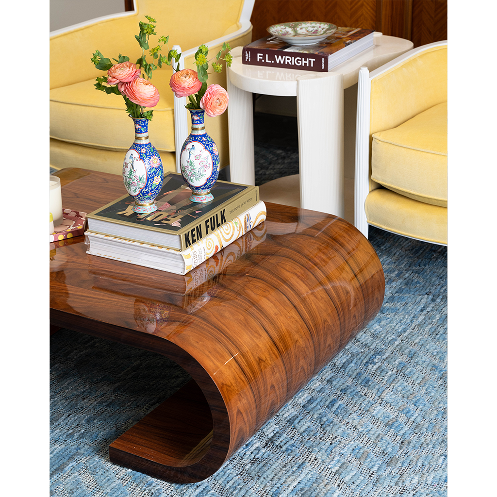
<question>depth of the blue cloisonné vase at [142, 169]
Measure in metres.</question>
<answer>2.0</answer>
<question>How long is the floral decorative plate at [303, 32] in actual size in metres?</question>
<answer>0.2</answer>
<question>Determine whether the green foliage sprig at [140, 62] is narrower than 0.055 m. Yes or no?</question>
<answer>No.</answer>
<question>What's the length of the vector from the green foliage sprig at [140, 62] to the armchair cushion at [107, 116] in metres?</question>
<answer>0.8</answer>
<question>please estimate depth for the armchair cushion at [107, 116]
Measure in metres.</question>
<answer>2.8</answer>
<question>Camera-to-book with maroon spine at [309, 53] range in metres?</question>
<answer>2.7</answer>
<question>Estimate the physical length of the blue cloisonné vase at [142, 169] from the picture. Measure in metres.</question>
<answer>0.2</answer>
<question>What's the camera's distance to the floral decorative plate at [303, 32] in metres?</question>
<answer>2.9</answer>
